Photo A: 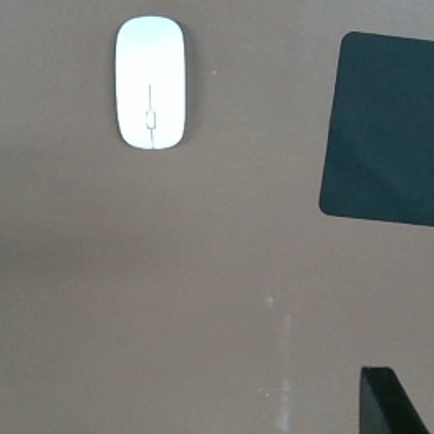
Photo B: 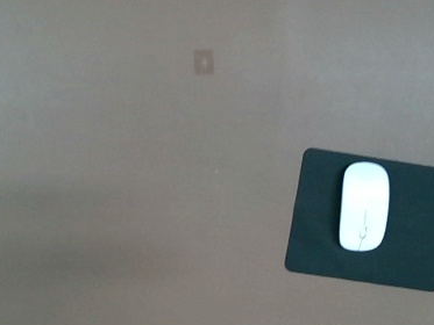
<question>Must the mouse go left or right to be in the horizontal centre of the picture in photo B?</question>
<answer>Left</answer>
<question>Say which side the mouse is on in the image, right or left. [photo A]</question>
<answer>Left</answer>
